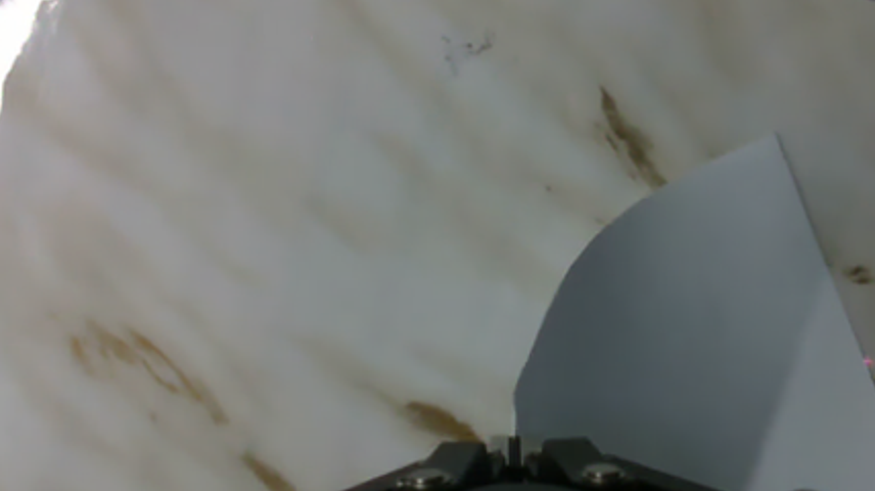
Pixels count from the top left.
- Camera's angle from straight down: 12 deg
